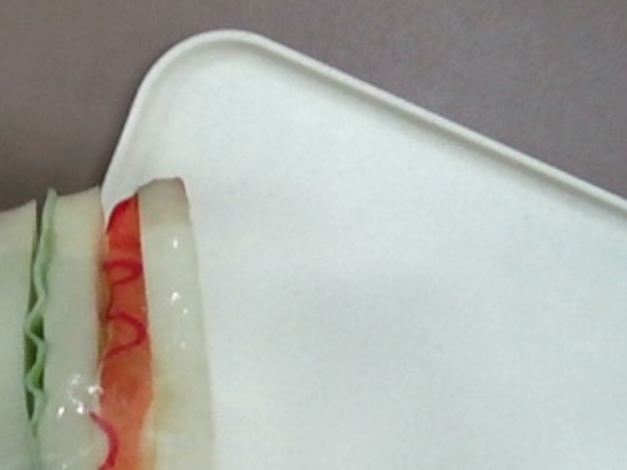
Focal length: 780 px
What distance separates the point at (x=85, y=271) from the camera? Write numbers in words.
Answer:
Sixteen centimetres
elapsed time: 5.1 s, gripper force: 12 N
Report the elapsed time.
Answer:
5.1 s
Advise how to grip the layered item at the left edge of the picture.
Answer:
Gently, without squashing its layers
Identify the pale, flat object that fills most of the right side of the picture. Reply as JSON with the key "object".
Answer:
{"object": "white tray"}
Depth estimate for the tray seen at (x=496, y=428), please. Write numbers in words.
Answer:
Thirty-two centimetres
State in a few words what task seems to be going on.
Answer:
Handling food on a tray
